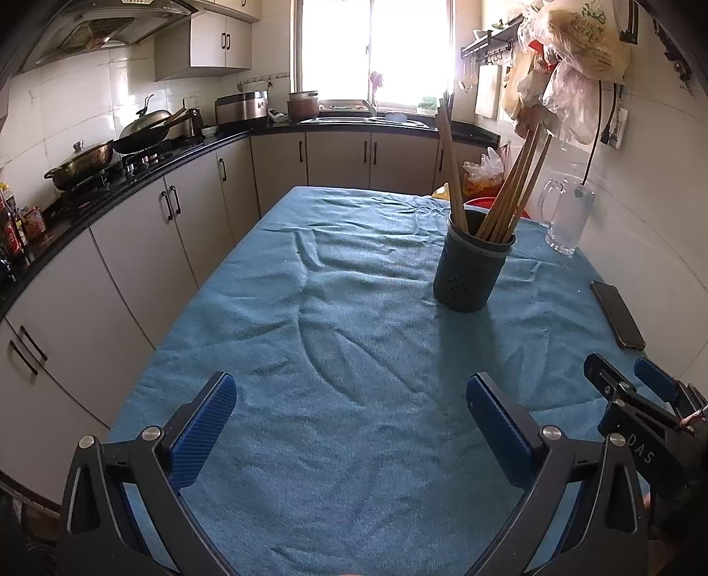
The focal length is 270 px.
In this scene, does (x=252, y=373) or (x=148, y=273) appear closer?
(x=252, y=373)

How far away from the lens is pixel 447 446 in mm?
190

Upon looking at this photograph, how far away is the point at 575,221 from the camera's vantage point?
16.09 inches

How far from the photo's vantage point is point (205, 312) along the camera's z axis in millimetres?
292

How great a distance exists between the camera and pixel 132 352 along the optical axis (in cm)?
73.9

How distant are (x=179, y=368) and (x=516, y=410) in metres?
0.28

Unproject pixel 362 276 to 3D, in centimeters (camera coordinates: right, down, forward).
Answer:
(1.3, -2.5, 35.5)

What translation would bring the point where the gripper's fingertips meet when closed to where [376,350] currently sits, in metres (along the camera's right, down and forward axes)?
(0.024, 0.021, 0.137)

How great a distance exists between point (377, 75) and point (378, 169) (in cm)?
69.8

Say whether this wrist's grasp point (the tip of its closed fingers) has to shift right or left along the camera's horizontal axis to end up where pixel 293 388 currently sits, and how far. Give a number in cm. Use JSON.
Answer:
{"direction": "left", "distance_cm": 5.3}

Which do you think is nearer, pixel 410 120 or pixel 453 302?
pixel 453 302

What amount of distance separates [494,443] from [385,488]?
12.8 cm

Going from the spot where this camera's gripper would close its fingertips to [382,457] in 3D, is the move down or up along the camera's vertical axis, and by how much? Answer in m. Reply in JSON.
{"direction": "down", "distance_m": 0.092}

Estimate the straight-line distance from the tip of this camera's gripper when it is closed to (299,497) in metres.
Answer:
0.12

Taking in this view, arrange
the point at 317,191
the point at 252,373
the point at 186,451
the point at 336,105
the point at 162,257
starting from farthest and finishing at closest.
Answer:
the point at 336,105 > the point at 162,257 > the point at 317,191 > the point at 252,373 > the point at 186,451

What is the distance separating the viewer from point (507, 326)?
29.6 centimetres

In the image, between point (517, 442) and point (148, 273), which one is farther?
point (148, 273)

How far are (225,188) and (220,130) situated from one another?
497mm

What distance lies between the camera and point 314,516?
0.476 feet

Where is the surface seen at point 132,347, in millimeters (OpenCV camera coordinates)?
(-804, 191, 740)

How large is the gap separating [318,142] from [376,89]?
606 mm

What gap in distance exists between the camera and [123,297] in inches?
27.13

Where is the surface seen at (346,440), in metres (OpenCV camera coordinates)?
(-0.004, 0.116, 0.196)

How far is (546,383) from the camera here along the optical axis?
230mm

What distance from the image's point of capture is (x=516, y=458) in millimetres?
63

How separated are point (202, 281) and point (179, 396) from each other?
3.790 ft

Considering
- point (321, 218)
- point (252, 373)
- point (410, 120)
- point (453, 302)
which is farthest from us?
point (410, 120)
